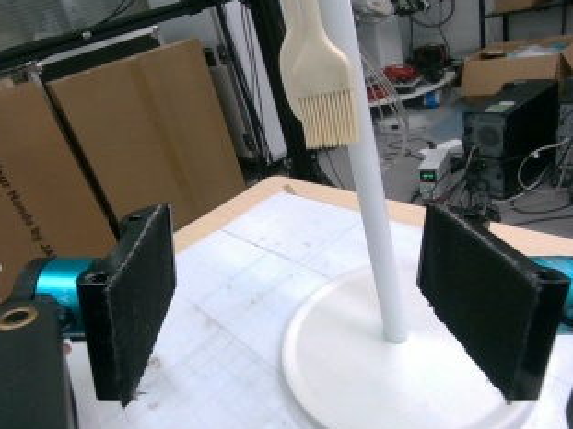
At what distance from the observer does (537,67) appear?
2264mm

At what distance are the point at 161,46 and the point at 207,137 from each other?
1.749 ft

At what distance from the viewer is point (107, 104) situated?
184.6cm

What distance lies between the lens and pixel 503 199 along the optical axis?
5.580 feet

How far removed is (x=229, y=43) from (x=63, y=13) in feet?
5.903

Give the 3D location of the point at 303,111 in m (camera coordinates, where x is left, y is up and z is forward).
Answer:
(-0.010, 0.064, 0.249)

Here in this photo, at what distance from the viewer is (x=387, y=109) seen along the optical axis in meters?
3.015

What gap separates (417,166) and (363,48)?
54.01 inches

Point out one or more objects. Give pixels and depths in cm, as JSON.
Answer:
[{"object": "beige brush", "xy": [321, 96], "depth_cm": 24.0}]

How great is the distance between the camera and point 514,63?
2.341 metres

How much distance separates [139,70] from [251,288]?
1.757 m

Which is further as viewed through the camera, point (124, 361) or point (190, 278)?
point (190, 278)

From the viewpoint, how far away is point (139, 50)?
2.051m

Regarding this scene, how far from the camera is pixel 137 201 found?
2.047 m

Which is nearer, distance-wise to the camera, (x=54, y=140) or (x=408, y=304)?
(x=408, y=304)

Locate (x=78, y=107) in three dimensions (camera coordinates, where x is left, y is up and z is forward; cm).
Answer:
(96.4, 49.4, 177.7)

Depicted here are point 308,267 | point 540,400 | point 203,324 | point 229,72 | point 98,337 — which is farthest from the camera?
point 229,72

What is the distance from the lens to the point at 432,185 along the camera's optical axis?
1.780 metres
